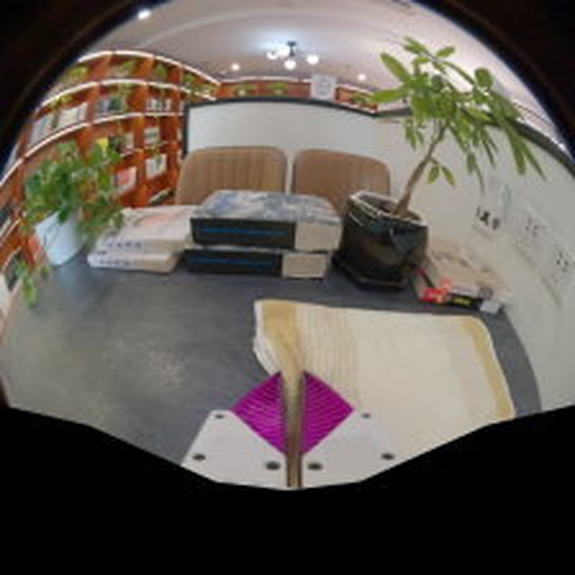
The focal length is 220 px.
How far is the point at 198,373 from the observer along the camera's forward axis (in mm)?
193

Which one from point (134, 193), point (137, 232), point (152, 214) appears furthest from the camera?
point (134, 193)

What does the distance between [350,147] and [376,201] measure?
1074mm

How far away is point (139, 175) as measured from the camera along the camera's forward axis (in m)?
1.78

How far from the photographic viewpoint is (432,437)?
0.13 m

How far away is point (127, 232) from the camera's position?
313mm

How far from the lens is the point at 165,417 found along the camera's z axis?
5.96 inches

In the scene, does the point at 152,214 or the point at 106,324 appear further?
the point at 152,214

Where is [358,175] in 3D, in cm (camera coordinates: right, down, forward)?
(27.5, -43.5, 77.4)

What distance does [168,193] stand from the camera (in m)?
2.57

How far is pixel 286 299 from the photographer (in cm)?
28.7

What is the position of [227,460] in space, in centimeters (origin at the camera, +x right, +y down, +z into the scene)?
(-2.3, 6.6, 6.4)

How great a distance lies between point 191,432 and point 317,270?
0.838 feet

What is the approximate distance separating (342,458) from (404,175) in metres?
1.01

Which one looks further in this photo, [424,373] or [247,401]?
[424,373]

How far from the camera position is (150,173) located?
2.05 m

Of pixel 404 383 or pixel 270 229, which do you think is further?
pixel 270 229

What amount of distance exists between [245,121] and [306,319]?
128.6 cm

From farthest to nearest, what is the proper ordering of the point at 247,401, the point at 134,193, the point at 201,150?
the point at 134,193, the point at 201,150, the point at 247,401

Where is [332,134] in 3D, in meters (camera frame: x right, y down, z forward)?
(0.259, -0.885, 1.070)

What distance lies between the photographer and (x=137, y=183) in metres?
1.82

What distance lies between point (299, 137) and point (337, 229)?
1.12 metres

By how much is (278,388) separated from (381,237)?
0.724 ft
